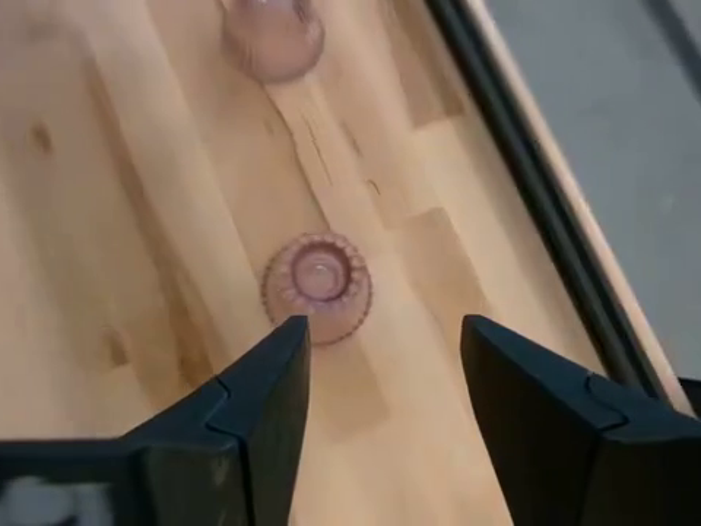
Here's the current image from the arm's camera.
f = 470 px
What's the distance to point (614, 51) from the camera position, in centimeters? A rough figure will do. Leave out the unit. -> 139
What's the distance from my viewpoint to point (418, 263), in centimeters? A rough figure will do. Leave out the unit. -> 31
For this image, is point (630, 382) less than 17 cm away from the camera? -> no
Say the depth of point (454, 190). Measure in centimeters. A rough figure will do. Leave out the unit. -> 32
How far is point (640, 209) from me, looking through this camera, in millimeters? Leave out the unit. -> 1310
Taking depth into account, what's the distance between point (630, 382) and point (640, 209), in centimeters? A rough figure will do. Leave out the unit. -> 121
